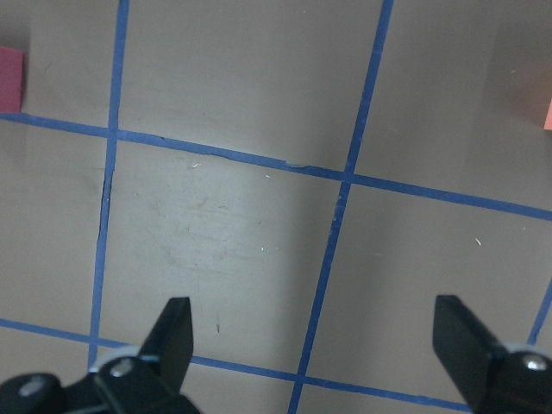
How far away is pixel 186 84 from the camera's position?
0.39m

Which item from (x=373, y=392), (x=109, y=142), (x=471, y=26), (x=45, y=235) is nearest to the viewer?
(x=471, y=26)

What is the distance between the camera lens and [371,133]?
39.4 centimetres

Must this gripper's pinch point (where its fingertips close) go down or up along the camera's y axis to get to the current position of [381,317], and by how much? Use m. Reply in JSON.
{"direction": "down", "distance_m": 0.084}

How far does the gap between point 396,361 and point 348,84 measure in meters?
0.31

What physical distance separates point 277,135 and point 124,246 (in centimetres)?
20.1

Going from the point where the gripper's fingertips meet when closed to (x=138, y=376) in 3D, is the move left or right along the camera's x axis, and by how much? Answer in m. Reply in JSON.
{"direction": "left", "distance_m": 0.046}

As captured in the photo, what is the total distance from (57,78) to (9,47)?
5.2cm

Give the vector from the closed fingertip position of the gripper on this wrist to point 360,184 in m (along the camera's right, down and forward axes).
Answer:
(0.067, -0.060, 0.247)

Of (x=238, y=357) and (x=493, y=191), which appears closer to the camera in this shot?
(x=493, y=191)

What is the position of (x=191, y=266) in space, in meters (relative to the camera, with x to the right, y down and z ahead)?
(-0.099, 0.066, 0.433)

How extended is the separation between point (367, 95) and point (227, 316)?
10.87 inches

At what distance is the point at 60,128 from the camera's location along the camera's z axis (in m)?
0.40

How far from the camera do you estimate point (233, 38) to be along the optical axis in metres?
0.38

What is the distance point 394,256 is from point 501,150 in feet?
0.48

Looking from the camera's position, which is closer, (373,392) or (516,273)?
(516,273)

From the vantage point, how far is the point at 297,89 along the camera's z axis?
38.6 cm

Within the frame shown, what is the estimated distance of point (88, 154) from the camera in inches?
16.02

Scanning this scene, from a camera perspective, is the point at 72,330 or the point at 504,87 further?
the point at 72,330

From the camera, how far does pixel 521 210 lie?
0.41 metres

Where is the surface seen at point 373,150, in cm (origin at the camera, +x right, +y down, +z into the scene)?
(8.9, -5.4, 39.8)

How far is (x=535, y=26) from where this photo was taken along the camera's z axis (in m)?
0.37

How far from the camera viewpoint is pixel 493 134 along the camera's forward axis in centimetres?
39.1

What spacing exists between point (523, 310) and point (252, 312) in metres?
0.29

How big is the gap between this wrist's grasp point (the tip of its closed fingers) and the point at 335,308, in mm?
293

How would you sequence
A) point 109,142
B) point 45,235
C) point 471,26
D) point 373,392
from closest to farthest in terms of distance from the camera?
point 471,26
point 109,142
point 45,235
point 373,392

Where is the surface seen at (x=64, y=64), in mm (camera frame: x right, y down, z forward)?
(-211, -136, 387)
